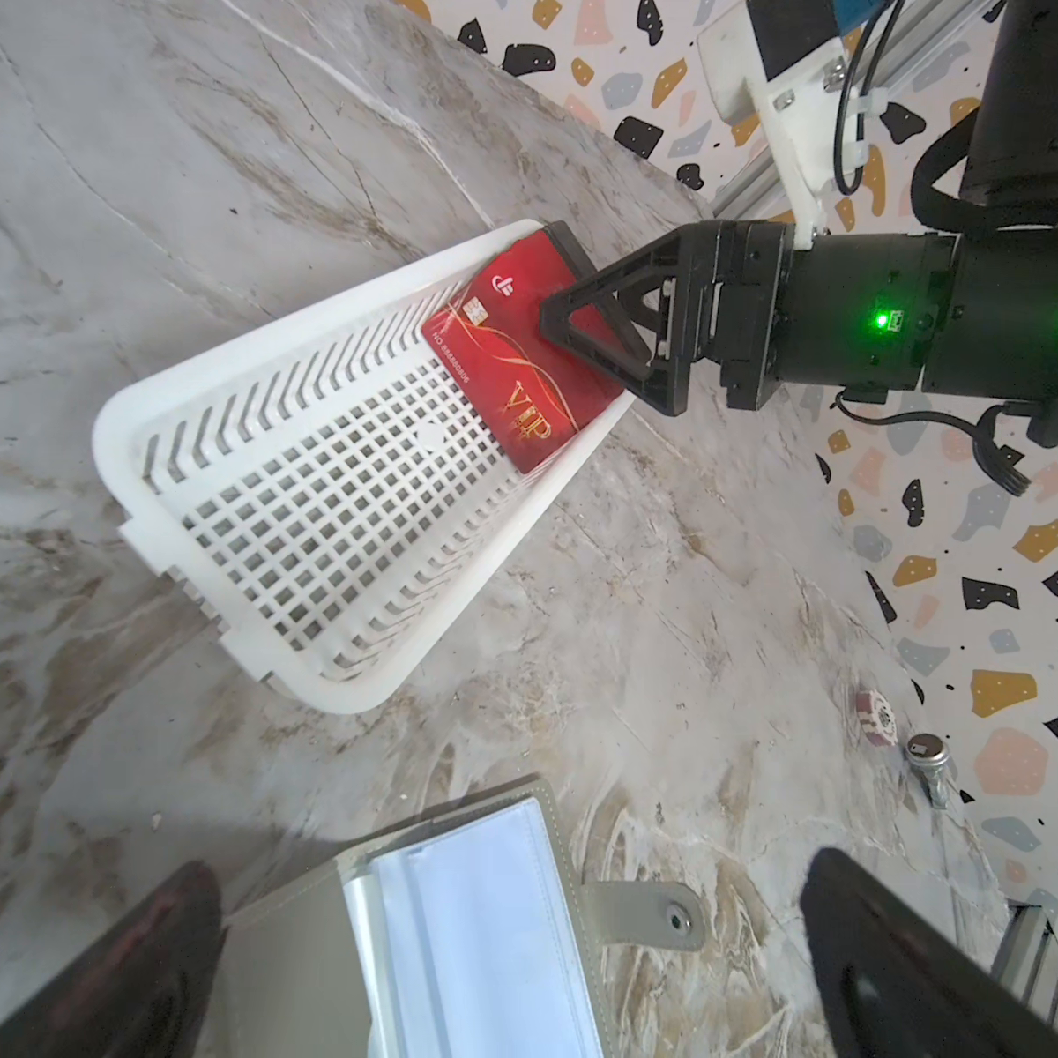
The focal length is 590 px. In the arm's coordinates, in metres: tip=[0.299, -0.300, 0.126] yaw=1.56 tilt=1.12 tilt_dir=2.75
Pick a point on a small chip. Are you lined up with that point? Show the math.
Small chip: pixel (875, 711)
Spot straight below the gripper: (276, 901)
Gap right in the picture: about 0.414 m
Gap up in the picture: about 0.116 m
Picture right, in the arm's axes = (cos(yaw), sin(yaw)) = (cos(1.56), sin(1.56)) = (0.011, 1.000)
Picture up, in the arm's axes = (-sin(yaw), cos(yaw)) = (-1.000, 0.011)
Move = gap right * picture right + gap up * picture up = 0.414 * (0.011, 1.000) + 0.116 * (-1.000, 0.011) = (-0.111, 0.415) m
Goal = tip + move = (0.299, -0.300) + (-0.111, 0.415) = (0.188, 0.115) m
Length of the move = sqrt((-0.111)^2 + 0.415^2) = 0.430 m
Lined up (within 0.02 m)? 0.430 >= 0.02, so no
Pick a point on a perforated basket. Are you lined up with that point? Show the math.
Perforated basket: pixel (115, 440)
Spot straight below the gripper: (276, 901)
Gap right in the picture: about -0.073 m
Gap up in the picture: about 0.094 m
Picture right, in the arm's axes = (cos(yaw), sin(yaw)) = (cos(1.56), sin(1.56)) = (0.011, 1.000)
Picture up, in the arm's axes = (-sin(yaw), cos(yaw)) = (-1.000, 0.011)
Move = gap right * picture right + gap up * picture up = -0.073 * (0.011, 1.000) + 0.094 * (-1.000, 0.011) = (-0.095, -0.072) m
Goal = tip + move = (0.299, -0.300) + (-0.095, -0.072) = (0.204, -0.372) m
Length of the move = sqrt((-0.095)^2 + (-0.072)^2) = 0.119 m
Lined up (within 0.02 m)? 0.119 >= 0.02, so no
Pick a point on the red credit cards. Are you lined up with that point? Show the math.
Red credit cards: pixel (497, 368)
Spot straight below the gripper: (276, 901)
Gap right in the picture: about 0.057 m
Gap up in the picture: about 0.212 m
Picture right, in the arm's axes = (cos(yaw), sin(yaw)) = (cos(1.56), sin(1.56)) = (0.011, 1.000)
Picture up, in the arm's axes = (-sin(yaw), cos(yaw)) = (-1.000, 0.011)
Move = gap right * picture right + gap up * picture up = 0.057 * (0.011, 1.000) + 0.212 * (-1.000, 0.011) = (-0.211, 0.059) m
Goal = tip + move = (0.299, -0.300) + (-0.211, 0.059) = (0.088, -0.241) m
Length of the move = sqrt((-0.211)^2 + 0.059^2) = 0.219 m
Lined up (within 0.02 m)? 0.219 >= 0.02, so no
